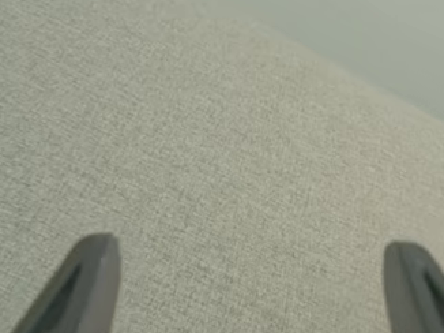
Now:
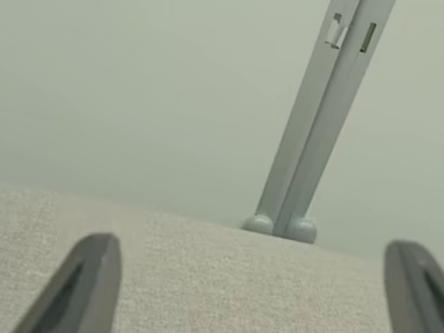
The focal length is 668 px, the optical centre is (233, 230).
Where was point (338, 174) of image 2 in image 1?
out of view
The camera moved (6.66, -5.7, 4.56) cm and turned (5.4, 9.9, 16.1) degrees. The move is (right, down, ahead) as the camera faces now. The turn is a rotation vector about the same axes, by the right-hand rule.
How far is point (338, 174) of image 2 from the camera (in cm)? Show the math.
Match in image 1: out of view, so can't triangulate
Estimated depth ≈ 79.0 cm
